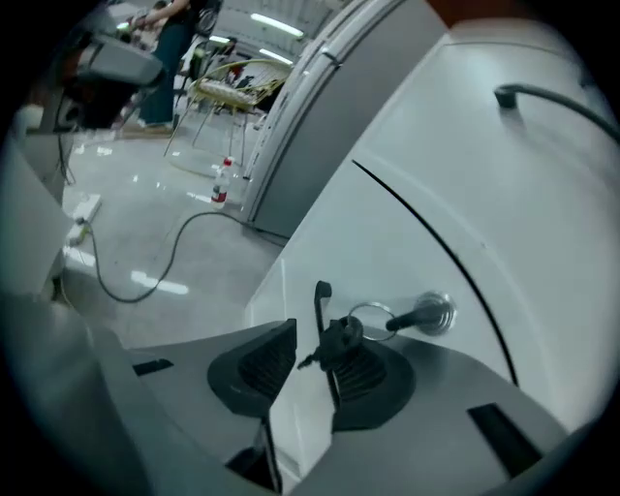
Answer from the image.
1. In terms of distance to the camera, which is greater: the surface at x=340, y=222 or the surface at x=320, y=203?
surface at x=320, y=203
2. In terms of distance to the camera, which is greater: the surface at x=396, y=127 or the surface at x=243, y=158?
surface at x=243, y=158
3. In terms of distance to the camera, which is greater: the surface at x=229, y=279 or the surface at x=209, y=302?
surface at x=229, y=279
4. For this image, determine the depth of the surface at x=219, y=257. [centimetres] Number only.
47.0
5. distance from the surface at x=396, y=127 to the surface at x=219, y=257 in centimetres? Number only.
56.7
